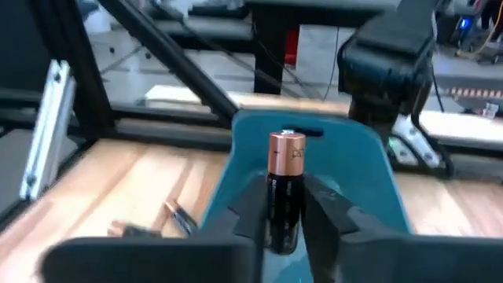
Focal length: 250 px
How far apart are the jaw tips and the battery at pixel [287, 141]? 28 mm.
